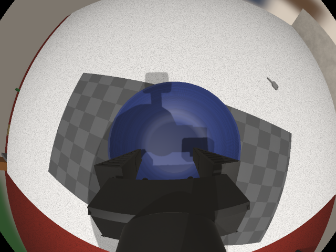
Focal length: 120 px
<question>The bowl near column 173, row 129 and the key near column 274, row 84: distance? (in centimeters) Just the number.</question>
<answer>26.4</answer>
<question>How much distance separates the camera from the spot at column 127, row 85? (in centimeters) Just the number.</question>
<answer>21.3</answer>
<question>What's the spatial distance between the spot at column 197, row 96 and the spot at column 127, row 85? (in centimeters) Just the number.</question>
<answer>12.8</answer>
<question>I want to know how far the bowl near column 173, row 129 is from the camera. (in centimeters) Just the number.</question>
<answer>18.7</answer>
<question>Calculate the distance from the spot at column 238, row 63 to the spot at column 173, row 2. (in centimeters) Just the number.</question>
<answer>37.3</answer>
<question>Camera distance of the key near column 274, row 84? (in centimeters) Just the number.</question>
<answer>20.4</answer>
